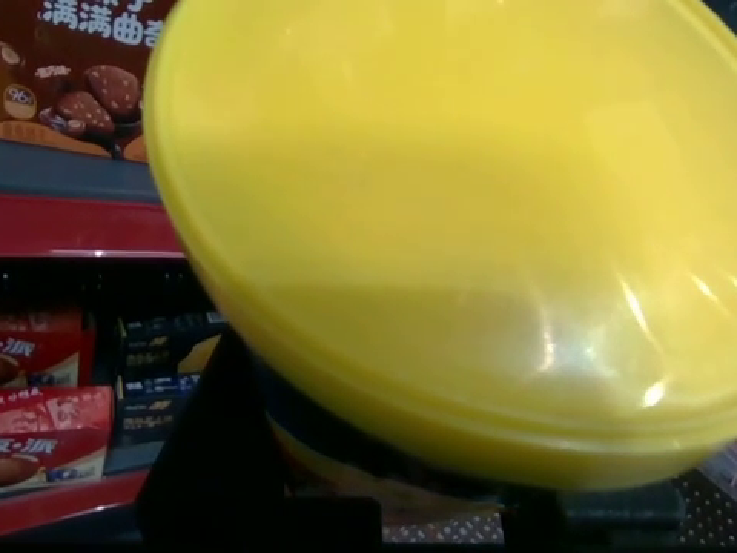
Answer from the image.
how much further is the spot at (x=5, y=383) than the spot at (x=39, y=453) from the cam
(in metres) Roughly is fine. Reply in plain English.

Close to 0.08m.

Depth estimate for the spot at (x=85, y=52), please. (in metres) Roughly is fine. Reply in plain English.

It's about 0.32m away.

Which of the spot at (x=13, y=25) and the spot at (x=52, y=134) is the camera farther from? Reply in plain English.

The spot at (x=52, y=134) is further away.

